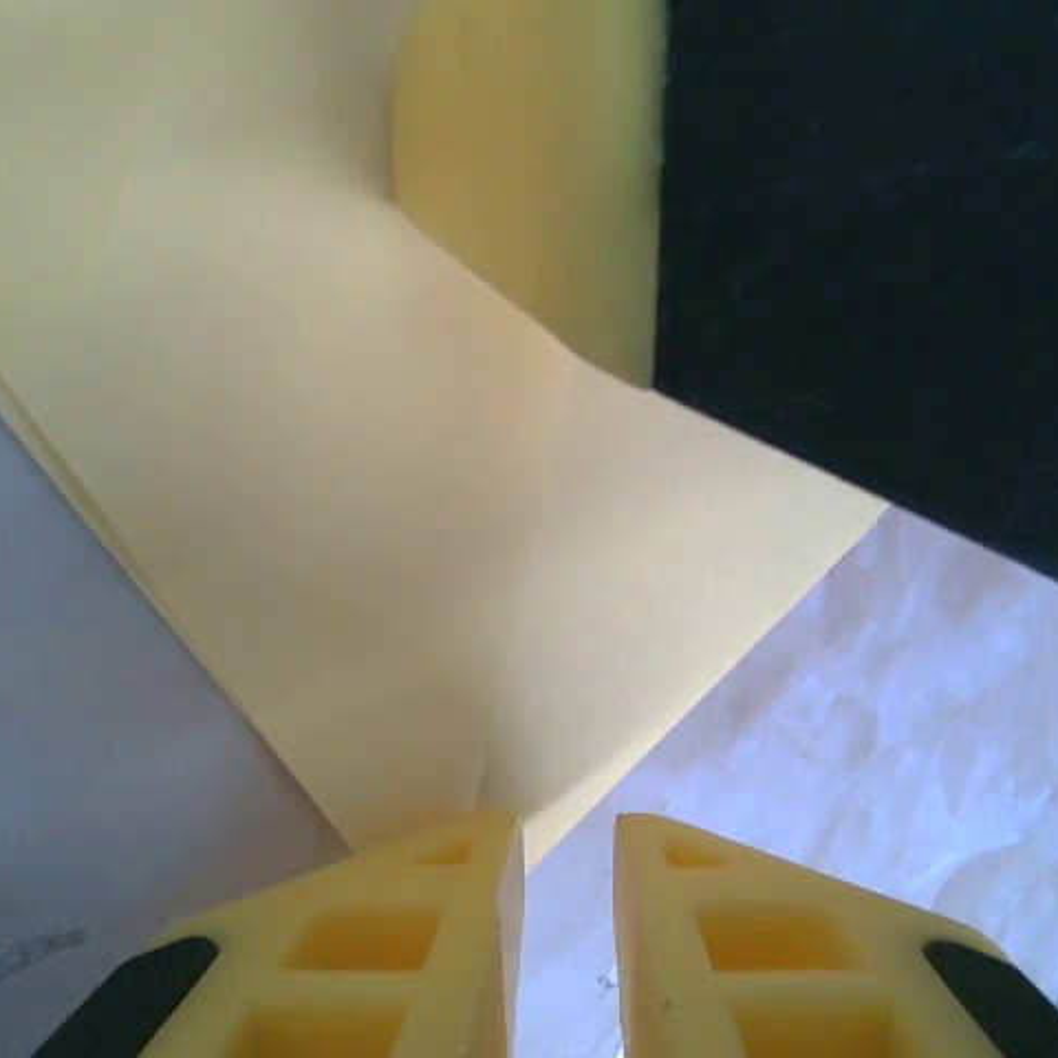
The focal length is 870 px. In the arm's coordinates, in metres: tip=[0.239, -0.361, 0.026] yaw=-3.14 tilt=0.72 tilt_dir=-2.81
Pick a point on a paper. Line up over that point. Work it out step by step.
Paper: at (461, 563)
Spot straight below the gripper: (510, 810)
Gap right in the picture ≈ -0.006 m
Gap up in the picture ≈ 0.031 m
Picture right, in the arm's axes = (cos(yaw), sin(yaw)) = (cos(-3.14), sin(-3.14)) = (-1.000, -0.002)
Picture up, in the arm's axes = (-sin(yaw), cos(yaw)) = (0.002, -1.000)
Move = gap right * picture right + gap up * picture up = -0.006 * (-1.000, -0.002) + 0.031 * (0.002, -1.000) = (0.006, -0.031) m
Goal = tip + move = (0.239, -0.361) + (0.006, -0.031) = (0.245, -0.392) m
Distance to move = sqrt(0.006^2 + (-0.031)^2) = 0.032 m
Already lined up (within 0.02 m)? 0.032 >= 0.02, so no
